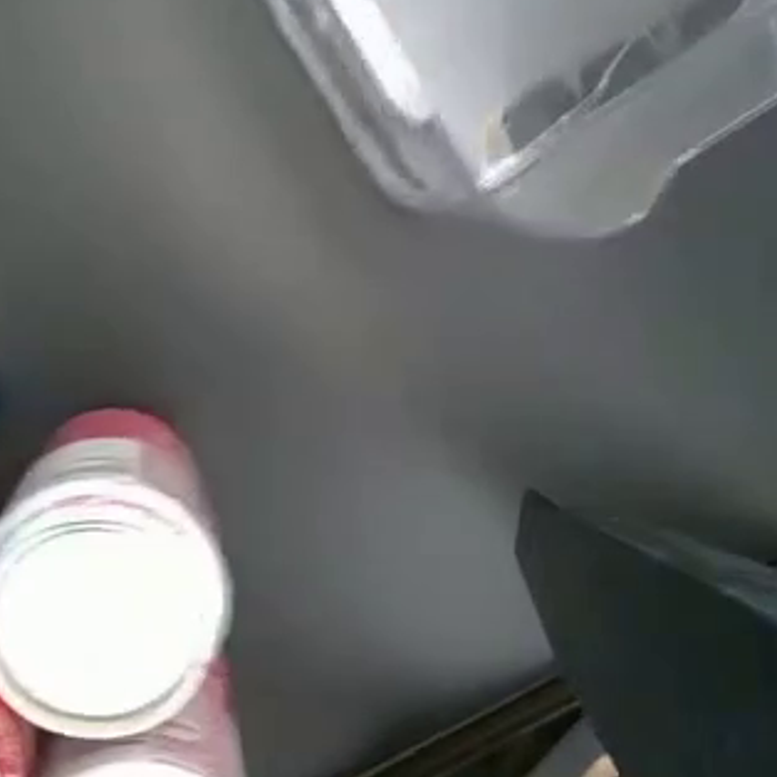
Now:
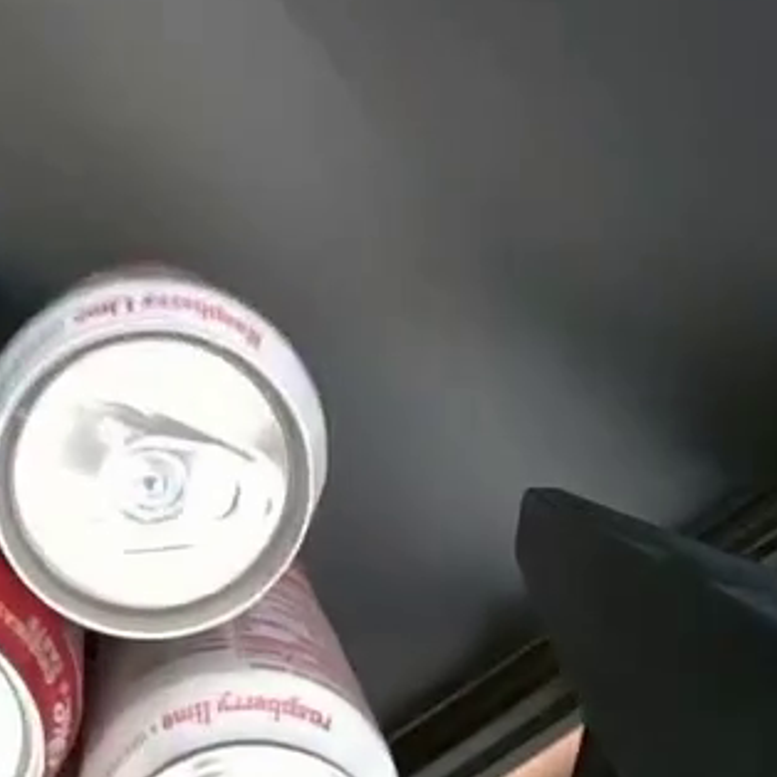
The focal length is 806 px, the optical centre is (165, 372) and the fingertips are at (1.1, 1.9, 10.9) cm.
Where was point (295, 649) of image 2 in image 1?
[194, 747]
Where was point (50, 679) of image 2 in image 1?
[8, 754]
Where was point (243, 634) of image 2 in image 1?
[155, 734]
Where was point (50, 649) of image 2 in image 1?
[10, 734]
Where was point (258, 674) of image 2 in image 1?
[161, 767]
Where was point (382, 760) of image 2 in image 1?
out of view
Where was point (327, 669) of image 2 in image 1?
[218, 765]
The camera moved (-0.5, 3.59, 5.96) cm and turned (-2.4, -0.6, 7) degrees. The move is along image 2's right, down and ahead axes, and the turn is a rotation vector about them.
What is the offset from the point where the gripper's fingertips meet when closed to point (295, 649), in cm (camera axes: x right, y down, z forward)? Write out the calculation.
Match in image 1: (194, 747)
Lens distortion: small
With the camera's turn undone = (194, 747) rotated by (2.4, 0.6, -7) degrees = (244, 700)
Parallax in x = 244 - 295 = -51 px
Pixels from centre = 244 - 165 = 79 px
Depth = (focal length * move right - pixels from centre * move ahead) / parallax = (806 * (-0.5) - 79 * 5.96) / (-51) = (-403 - 470.84) / (-51) = -873.84 / (-51) = 17.1 cm
Right of the camera = (x - centre x) * depth / focal length = (295 - 165) * 17.1 / 806 = 2.8 cm
Down from the camera = (y - centre y) * depth / focal length = (649 - 372) * 17.1 / 806 = 5.9 cm
From the fingertips = (right, down, depth) - fingertips = (2.8, 5.9, 17.1) - (1.1, 1.9, 10.9) = (1.7, 4.0, 6.2) cm
Would closing now pinch that exact spot? no
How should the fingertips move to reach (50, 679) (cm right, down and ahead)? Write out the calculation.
Match in image 1: (8, 754)
Lens distortion: small
With the camera's turn undone = (8, 754) rotated by (2.4, 0.6, -7) degrees = (64, 728)
Parallax in y = 728 - 679 = 49 px
Pixels from centre = 728 - 372 = 356 px
Depth = (focal length * move down - pixels from centre * move ahead) / parallax = (806 * 3.59 - 356 * 5.96) / 49 = (2893.54 - 2121.76) / 49 = 771.78 / 49 = 15.8 cm
Right of the camera = (x - centre x) * depth / focal length = (50 - 165) * 15.8 / 806 = -2.3 cm
Down from the camera = (y - centre y) * depth / focal length = (679 - 372) * 15.8 / 806 = 6.0 cm
From the fingertips = (right, down, depth) - fingertips = (-2.3, 6.0, 15.8) - (1.1, 1.9, 10.9) = (-3.4, 4.1, 4.9) cm
Would closing now pinch that exact spot? no
